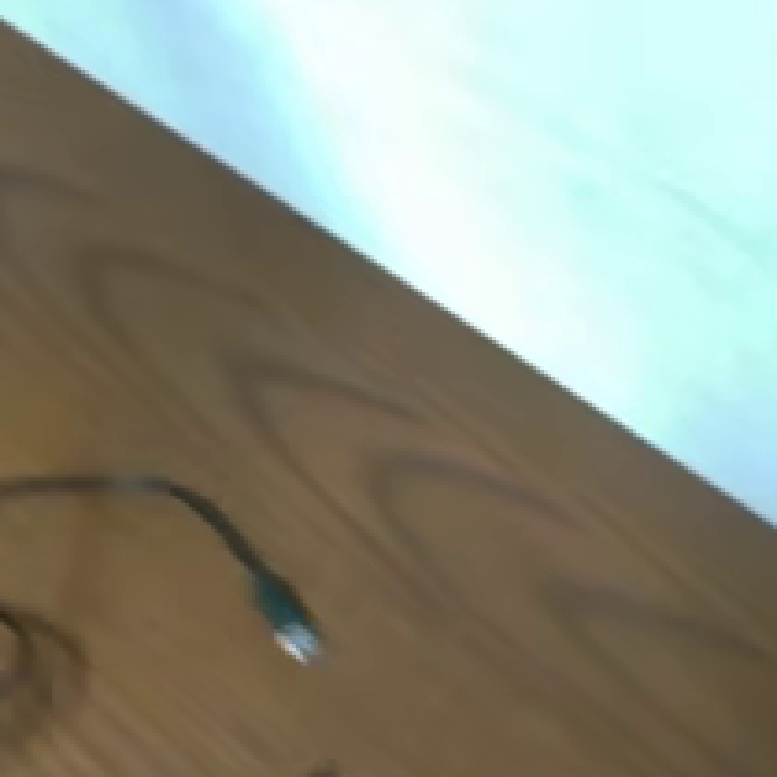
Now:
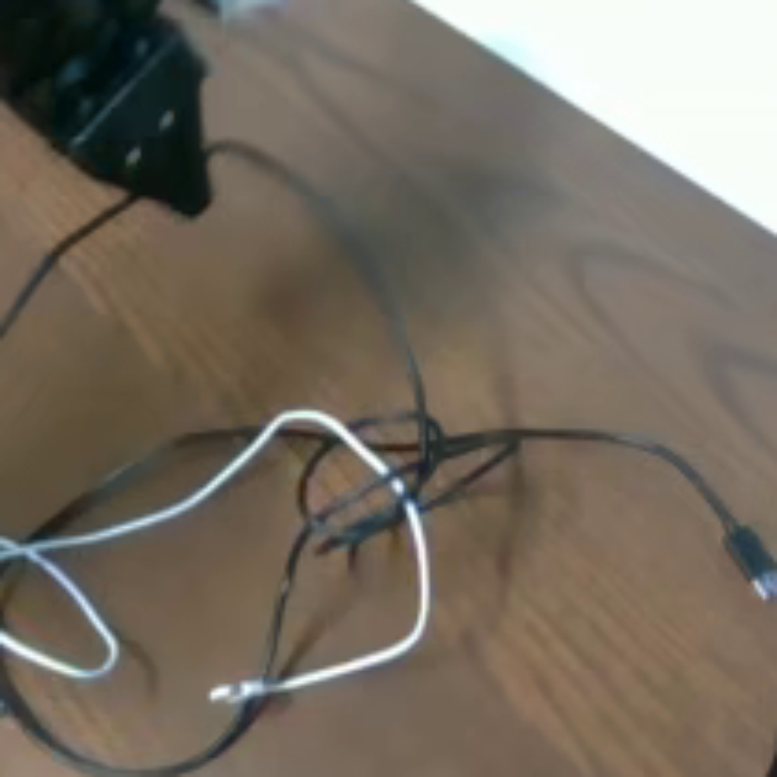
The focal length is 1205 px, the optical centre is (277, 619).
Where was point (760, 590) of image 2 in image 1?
[291, 647]
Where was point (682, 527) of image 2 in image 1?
[208, 583]
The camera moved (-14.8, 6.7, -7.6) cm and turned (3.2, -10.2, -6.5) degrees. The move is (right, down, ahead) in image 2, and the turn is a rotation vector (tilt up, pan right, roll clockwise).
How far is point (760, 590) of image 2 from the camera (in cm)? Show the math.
In image 1: (291, 647)
Lens distortion: small
Without the rotation = (291, 647) rotated by (-3.2, 10.2, 6.5) degrees = (501, 729)
Disparity in x = 501 - 760 = -259 px
Pixels from centre = 501 - 277 = 224 px
Depth = (focal length * move right - pixels from centre * move ahead) / disparity = (1205 * (-14.8) - 224 * (-7.6)) / (-259) = (-17834 - (-1702.4)) / (-259) = -16131.6 / (-259) = 62.3 cm
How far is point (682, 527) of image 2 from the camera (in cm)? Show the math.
In image 1: (208, 583)
Lens distortion: small
Without the rotation = (208, 583) rotated by (-3.2, 10.2, 6.5) degrees = (424, 655)
Disparity in x = 424 - 682 = -258 px
Pixels from centre = 424 - 277 = 147 px
Depth = (focal length * move right - pixels from centre * move ahead) / disparity = (1205 * (-14.8) - 147 * (-7.6)) / (-258) = (-17834 - (-1117.2)) / (-258) = -16716.8 / (-258) = 64.8 cm
